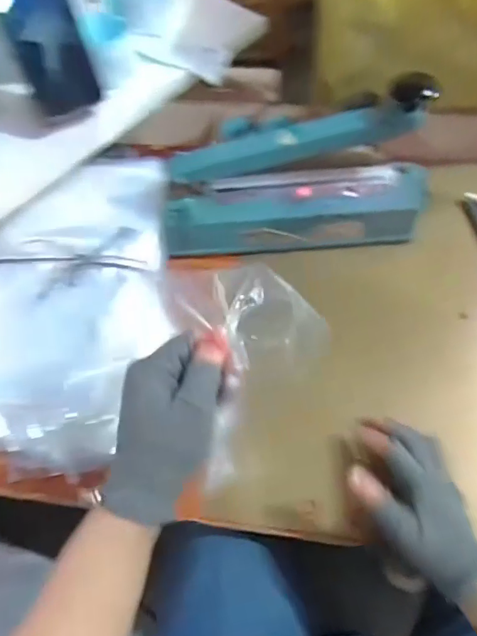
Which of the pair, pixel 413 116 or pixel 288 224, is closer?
pixel 413 116

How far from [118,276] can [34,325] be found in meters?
0.101

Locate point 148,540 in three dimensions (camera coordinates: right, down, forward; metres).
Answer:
(-0.058, 0.144, 0.313)

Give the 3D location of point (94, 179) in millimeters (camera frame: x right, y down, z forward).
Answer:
(-179, -173, 602)

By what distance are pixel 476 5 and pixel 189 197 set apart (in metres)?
0.364

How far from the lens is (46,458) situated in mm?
505

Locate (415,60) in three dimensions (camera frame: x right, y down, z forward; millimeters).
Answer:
(207, -301, 567)

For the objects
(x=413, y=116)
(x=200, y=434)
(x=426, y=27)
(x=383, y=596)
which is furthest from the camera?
(x=383, y=596)

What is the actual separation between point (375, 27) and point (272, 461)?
1.732ft

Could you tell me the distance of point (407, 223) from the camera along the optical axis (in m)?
0.575

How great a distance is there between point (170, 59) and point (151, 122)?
0.139m

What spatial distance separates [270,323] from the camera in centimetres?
33.2

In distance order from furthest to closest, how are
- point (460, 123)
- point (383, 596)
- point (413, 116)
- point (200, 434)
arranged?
point (460, 123)
point (383, 596)
point (413, 116)
point (200, 434)

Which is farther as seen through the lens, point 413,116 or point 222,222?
point 222,222

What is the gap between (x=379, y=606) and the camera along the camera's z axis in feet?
1.954

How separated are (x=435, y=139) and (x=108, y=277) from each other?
49.1 cm

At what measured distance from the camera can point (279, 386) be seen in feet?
2.065

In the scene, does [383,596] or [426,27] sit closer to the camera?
[426,27]

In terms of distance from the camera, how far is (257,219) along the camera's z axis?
1.910ft

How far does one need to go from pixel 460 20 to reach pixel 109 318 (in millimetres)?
499

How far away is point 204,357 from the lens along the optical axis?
12.53 inches

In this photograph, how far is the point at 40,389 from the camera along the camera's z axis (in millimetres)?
488

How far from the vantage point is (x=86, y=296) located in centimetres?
52.5
